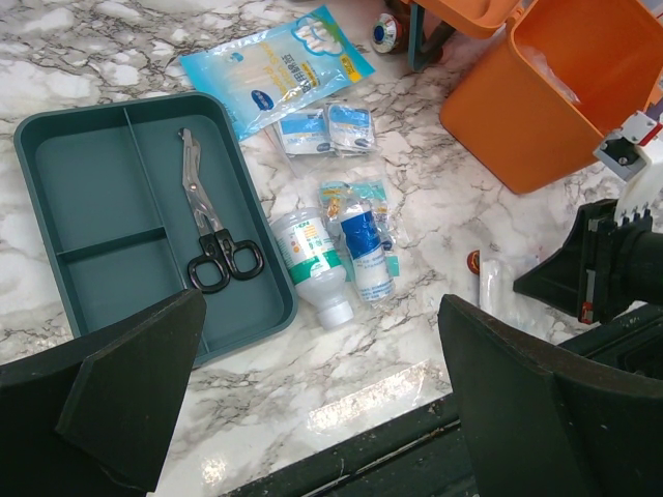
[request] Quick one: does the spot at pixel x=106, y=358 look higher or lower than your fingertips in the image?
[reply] lower
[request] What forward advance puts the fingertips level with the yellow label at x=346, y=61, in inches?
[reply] 13.6
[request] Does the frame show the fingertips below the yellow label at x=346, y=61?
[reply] yes
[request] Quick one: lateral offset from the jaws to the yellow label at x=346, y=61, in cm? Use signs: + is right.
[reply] 2.0
